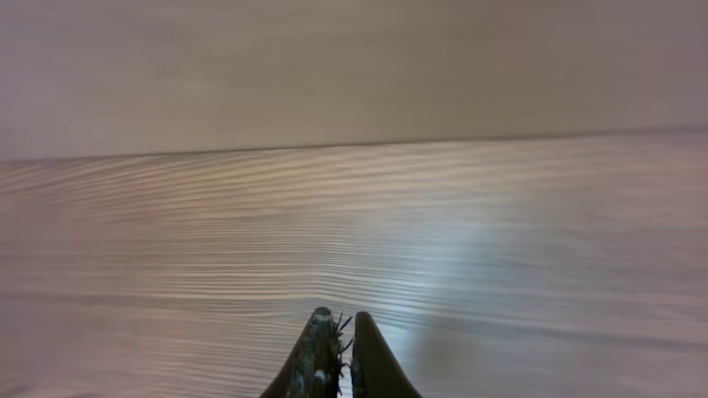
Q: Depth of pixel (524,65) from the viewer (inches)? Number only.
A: 9.7
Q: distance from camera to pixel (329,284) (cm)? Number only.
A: 33.1
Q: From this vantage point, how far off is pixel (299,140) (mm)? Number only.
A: 373
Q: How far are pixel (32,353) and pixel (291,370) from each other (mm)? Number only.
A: 472
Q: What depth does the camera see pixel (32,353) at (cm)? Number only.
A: 37.7
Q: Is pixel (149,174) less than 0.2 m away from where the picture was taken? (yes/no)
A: No
